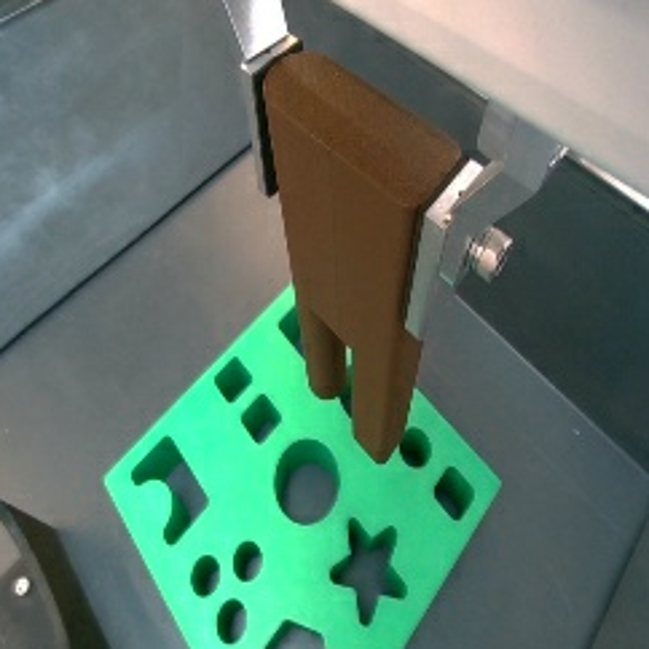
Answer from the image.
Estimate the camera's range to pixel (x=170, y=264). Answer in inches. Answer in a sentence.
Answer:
The distance between the lens and pixel (x=170, y=264) is 19.3 in.
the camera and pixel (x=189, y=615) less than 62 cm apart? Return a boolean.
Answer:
true
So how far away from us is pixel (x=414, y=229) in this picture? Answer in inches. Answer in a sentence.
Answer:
Pixel (x=414, y=229) appears at a camera distance of 4.4 in.
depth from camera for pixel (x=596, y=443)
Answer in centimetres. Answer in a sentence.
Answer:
Looking through the camera, pixel (x=596, y=443) is about 40.0 cm away.
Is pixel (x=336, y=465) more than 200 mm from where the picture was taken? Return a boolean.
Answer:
true
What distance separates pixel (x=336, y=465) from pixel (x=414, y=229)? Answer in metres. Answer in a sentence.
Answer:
Between pixel (x=336, y=465) and pixel (x=414, y=229), the distance is 0.260 m.
